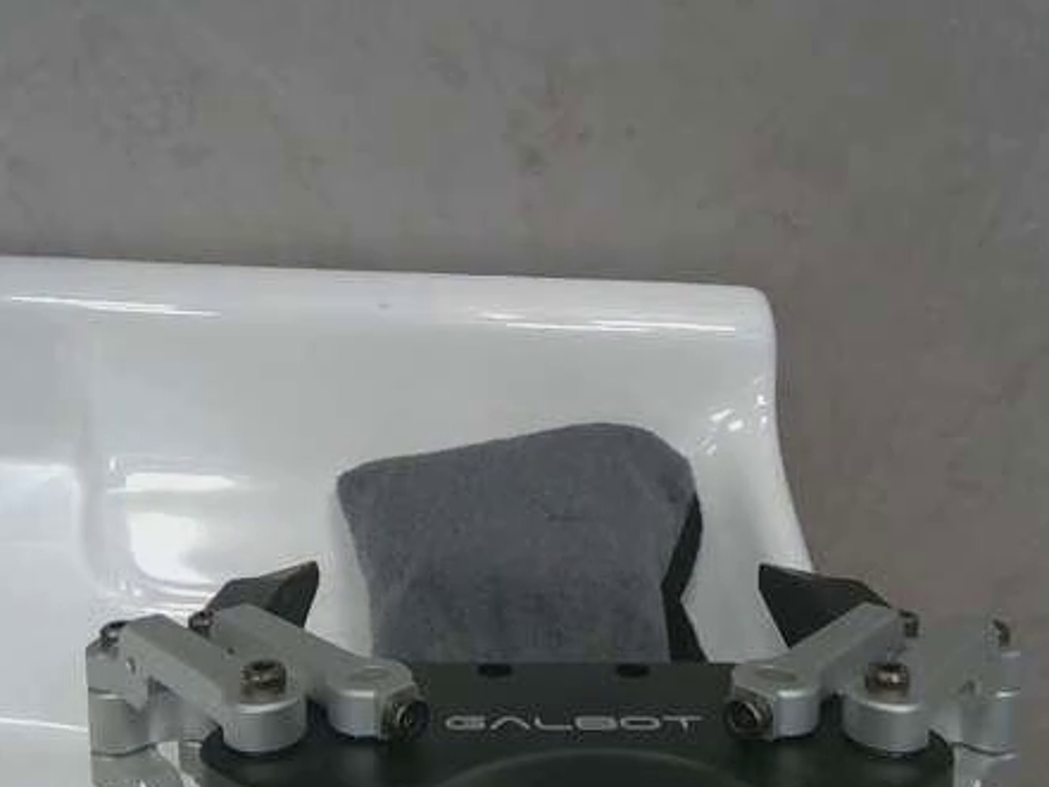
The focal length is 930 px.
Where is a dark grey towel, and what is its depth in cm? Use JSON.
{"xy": [545, 545], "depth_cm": 24.1}
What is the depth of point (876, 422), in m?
0.37
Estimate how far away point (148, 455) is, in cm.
29.0
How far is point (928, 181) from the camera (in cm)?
29.3
